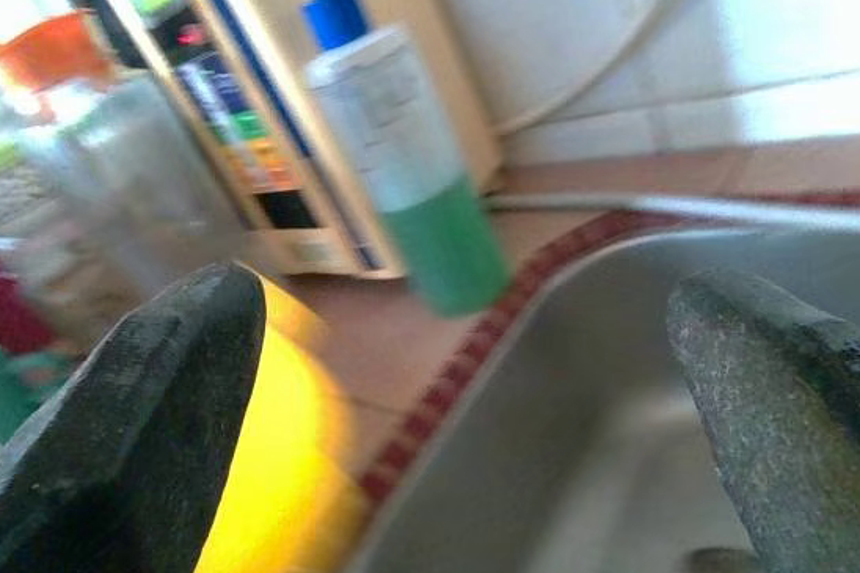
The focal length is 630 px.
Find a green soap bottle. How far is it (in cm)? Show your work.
Position in the image: (372, 87)
Opposite edges: (356, 167), (448, 119)
Span in pixels = sqrt((448 - 356)**2 + (167 - 119)**2) = 104 px
Actual span ~ 5.7 cm
Distance from the camera = focal length * actual span / span in pixels = 630 * 5.7 / 104 = 34.5 cm
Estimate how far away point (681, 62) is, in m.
0.40
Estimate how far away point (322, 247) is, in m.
0.44
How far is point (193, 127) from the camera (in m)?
0.44
